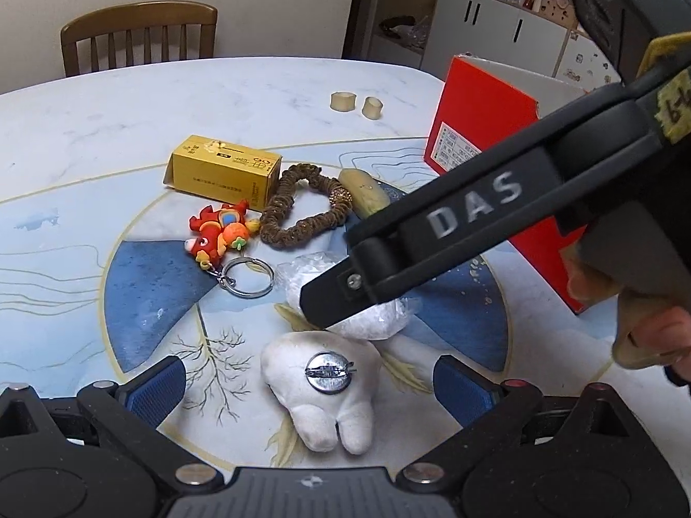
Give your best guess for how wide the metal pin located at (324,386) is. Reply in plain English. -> Somewhere near 0.8 in.
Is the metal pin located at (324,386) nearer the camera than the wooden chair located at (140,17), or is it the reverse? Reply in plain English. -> The closer one is the metal pin.
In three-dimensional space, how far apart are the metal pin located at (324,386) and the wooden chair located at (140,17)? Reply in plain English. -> Around 44.3 in.
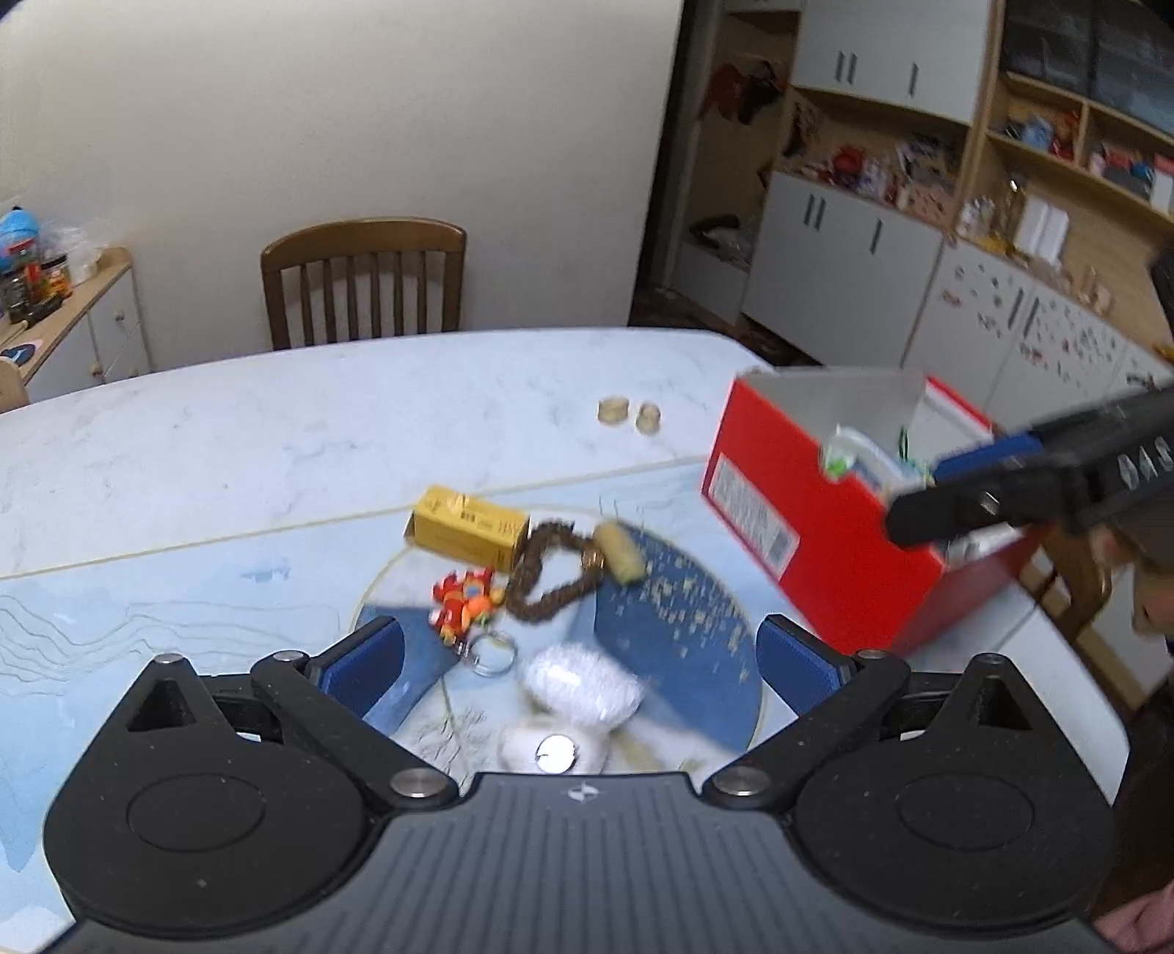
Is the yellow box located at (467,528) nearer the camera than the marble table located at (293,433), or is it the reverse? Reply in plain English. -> The closer one is the yellow box.
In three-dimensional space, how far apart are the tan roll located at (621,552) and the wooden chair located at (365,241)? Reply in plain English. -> Around 39.5 in.
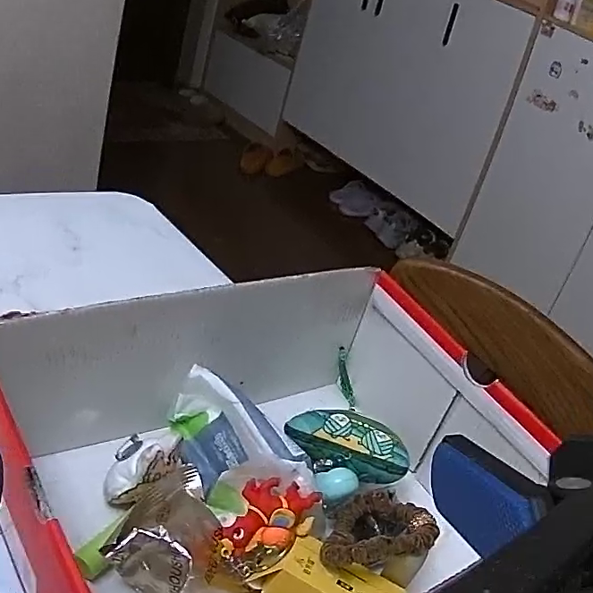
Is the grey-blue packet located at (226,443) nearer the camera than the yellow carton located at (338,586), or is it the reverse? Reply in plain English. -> The closer one is the yellow carton.
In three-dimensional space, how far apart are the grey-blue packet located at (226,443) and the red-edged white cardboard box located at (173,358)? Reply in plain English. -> Around 2.5 in.
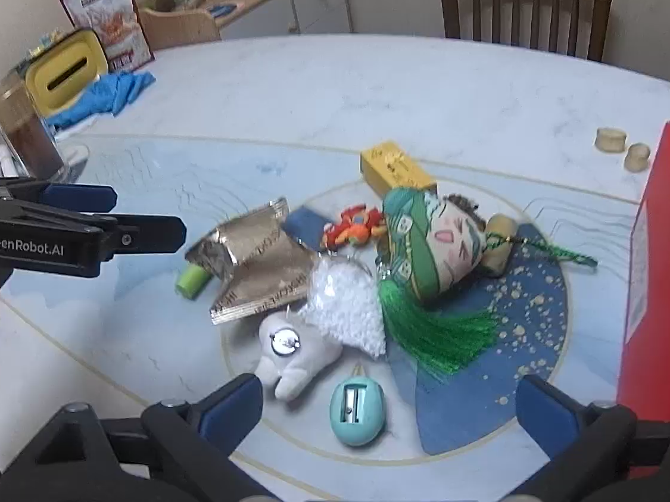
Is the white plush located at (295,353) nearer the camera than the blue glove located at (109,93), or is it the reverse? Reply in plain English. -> The closer one is the white plush.
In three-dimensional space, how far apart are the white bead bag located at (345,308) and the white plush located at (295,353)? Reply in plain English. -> Around 1.6 in.
